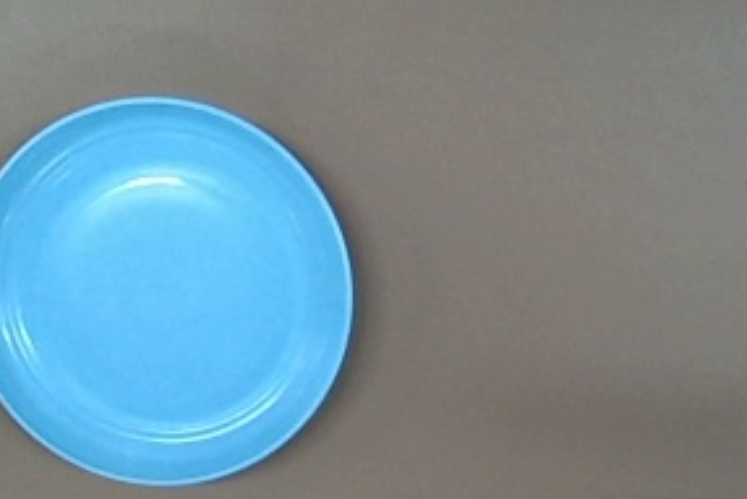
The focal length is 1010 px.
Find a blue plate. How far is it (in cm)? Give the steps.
Pixel: (158, 275)
Endpoints: (158, 97), (158, 484)
Span in pixels = 484 - 97 = 387 px
True span ~ 20.2 cm
Distance from the camera = focal length * true span / span in pixels = 1010 * 20.2 / 387 = 52.7 cm
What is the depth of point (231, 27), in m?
0.51
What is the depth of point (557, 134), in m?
0.52
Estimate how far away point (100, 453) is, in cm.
54.3
